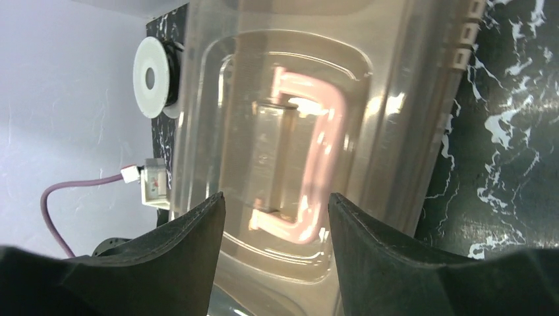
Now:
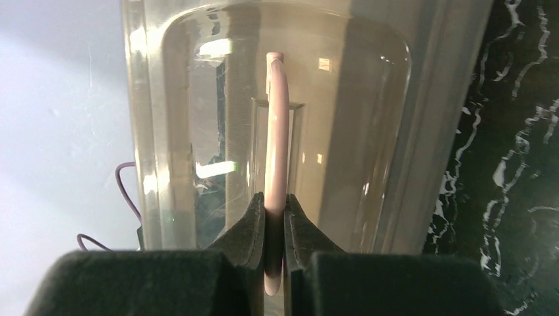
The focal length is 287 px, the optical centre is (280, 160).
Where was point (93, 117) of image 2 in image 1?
[11, 176]
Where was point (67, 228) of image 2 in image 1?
out of view
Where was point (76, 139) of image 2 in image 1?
out of view
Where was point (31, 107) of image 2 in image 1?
out of view
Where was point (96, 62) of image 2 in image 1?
[18, 118]
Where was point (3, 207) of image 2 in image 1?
out of view
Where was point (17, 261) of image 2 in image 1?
out of view
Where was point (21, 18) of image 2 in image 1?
out of view
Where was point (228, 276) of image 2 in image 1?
on the gripper
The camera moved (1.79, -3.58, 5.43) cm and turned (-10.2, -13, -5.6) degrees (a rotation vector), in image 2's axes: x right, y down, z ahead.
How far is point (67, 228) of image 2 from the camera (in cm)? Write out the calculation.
In image 1: out of view, so can't triangulate
Estimated depth ≈ 78.0 cm
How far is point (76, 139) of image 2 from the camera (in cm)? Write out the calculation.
In image 1: out of view, so can't triangulate
Estimated depth ≈ 73.1 cm
